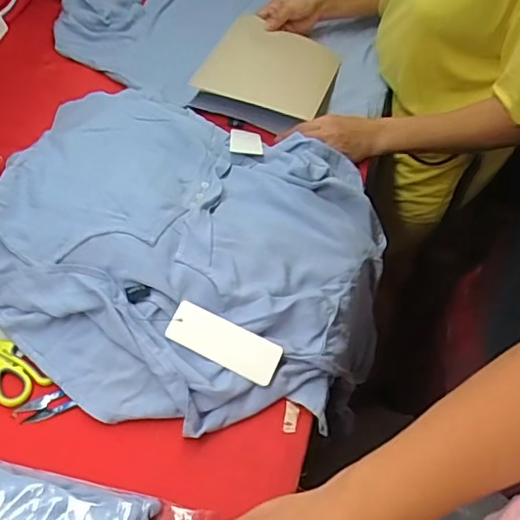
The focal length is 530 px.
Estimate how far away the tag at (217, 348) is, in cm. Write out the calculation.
Edges: (171, 318), (276, 370)
Real size: about 12.4 cm
Size in the image = sqrt((276 - 171)^2 + (370 - 318)^2) = 117 px
Depth = focal length * real size / size in the image = 530 * 12.4 / 117 = 56.2 cm
